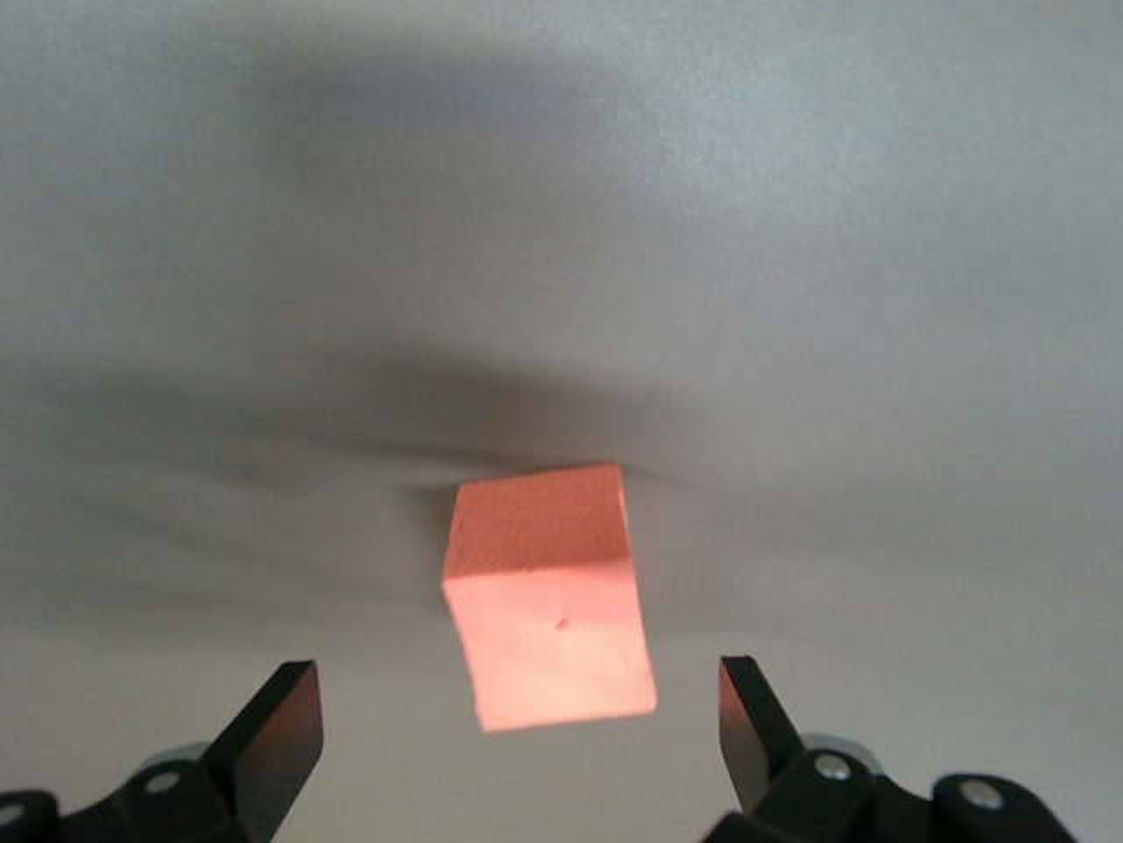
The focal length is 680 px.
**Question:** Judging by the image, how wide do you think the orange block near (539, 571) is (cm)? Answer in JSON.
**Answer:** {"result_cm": 5.7}

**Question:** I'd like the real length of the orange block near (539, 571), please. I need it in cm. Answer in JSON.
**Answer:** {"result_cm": 8.4}

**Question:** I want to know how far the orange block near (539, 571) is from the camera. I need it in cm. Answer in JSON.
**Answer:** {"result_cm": 20.4}

